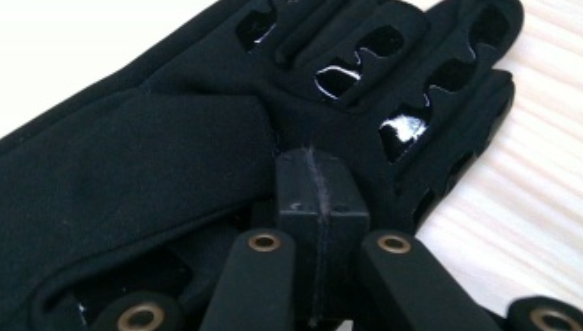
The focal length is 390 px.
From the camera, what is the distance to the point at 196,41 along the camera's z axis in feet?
0.411

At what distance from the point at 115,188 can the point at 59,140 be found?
22mm

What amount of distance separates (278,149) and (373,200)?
0.099 ft

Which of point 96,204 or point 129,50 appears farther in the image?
point 129,50

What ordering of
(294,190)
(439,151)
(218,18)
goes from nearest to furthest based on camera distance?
1. (294,190)
2. (439,151)
3. (218,18)

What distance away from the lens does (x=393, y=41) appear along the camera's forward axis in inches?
4.92

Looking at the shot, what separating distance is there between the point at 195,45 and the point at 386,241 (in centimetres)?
8.9

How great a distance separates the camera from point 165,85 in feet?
0.379

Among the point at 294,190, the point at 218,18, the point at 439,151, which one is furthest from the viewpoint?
the point at 218,18

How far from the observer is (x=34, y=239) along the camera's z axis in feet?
0.286

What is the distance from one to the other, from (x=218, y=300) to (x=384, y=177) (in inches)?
2.30

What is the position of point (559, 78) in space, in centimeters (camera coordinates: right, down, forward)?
(9.7, -3.2, 14.4)

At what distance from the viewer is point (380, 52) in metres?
0.123

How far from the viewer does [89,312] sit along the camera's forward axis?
84 millimetres

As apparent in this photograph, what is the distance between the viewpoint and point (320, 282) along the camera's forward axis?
0.078m

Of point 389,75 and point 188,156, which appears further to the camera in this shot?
point 389,75

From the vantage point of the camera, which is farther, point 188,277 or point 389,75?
point 389,75

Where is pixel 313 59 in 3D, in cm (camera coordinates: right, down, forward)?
(0.7, -3.5, 12.5)

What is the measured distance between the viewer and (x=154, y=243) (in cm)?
9.0

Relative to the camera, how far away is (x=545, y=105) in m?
0.140

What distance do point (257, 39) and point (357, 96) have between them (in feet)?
0.128

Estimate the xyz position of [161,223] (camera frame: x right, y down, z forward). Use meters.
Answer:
(-0.031, 0.014, 0.091)

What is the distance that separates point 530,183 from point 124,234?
0.125 metres
